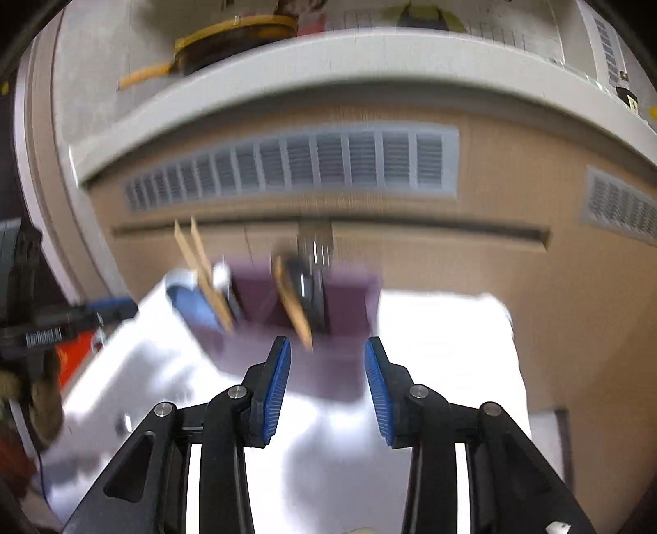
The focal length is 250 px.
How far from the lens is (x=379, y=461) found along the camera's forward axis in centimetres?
17.1

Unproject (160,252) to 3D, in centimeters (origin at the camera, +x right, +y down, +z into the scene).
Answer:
(-34.5, -5.4, 44.1)

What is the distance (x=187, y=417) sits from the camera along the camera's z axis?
0.212 feet

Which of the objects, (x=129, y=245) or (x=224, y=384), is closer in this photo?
(x=224, y=384)

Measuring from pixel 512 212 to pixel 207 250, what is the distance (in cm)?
46.5

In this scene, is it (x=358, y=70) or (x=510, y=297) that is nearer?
(x=358, y=70)

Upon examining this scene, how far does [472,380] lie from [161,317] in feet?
1.47

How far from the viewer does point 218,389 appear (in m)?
0.24

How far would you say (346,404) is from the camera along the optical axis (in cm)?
21.4

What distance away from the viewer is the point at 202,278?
0.24m

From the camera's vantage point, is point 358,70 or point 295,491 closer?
point 295,491

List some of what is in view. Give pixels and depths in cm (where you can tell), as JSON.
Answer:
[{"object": "dark pan", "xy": [234, 41]}, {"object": "pale counter", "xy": [329, 54]}, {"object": "wooden-handled utensil", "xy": [294, 308], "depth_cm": 22.1}, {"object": "white table", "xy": [452, 349], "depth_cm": 25.7}, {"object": "metal fork", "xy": [316, 247], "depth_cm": 21.7}, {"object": "purple utensil holder", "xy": [329, 312], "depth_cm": 23.6}]

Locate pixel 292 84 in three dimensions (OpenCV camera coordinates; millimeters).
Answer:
(-37, -204, 206)

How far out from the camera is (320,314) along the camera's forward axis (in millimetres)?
226

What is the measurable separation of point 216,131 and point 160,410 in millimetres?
335

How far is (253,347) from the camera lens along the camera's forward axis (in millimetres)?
187

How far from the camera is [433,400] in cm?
7.2

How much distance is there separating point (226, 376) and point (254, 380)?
199 mm
